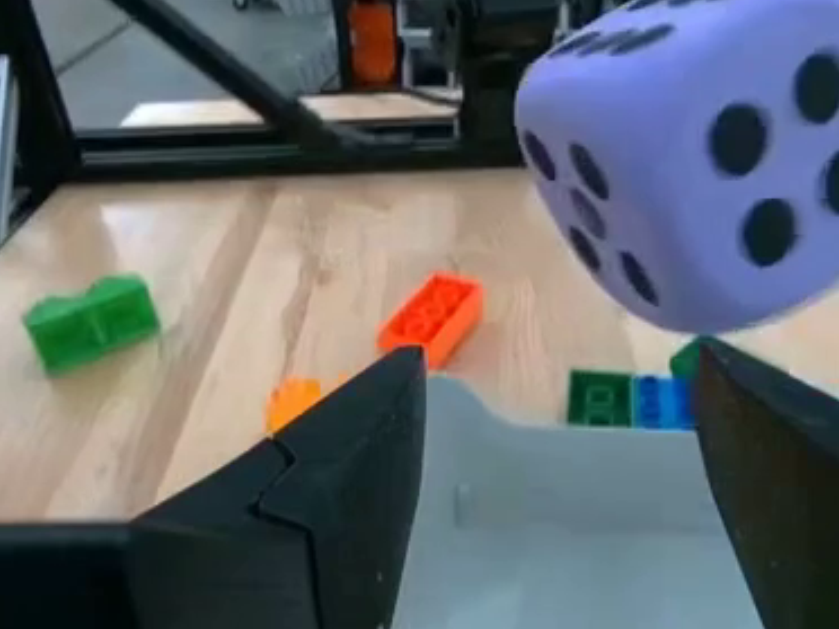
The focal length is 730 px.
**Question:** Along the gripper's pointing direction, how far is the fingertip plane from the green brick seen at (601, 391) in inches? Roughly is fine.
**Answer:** 8 inches

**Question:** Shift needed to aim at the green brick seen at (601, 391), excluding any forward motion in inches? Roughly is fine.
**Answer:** 2 inches to the right; 5 inches down

